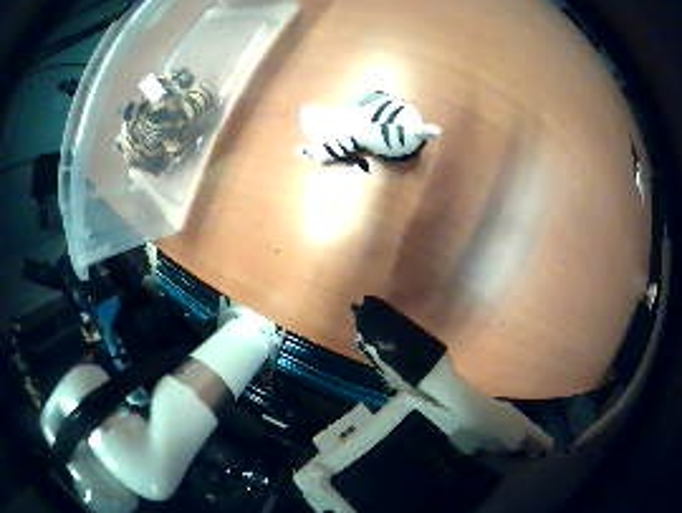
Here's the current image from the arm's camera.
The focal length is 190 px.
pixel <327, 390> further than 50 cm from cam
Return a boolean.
False
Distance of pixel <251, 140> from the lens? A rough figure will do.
19 cm
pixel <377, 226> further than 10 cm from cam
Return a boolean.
True
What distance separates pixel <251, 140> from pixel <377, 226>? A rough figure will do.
19 cm
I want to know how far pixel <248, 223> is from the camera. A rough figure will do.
23 cm
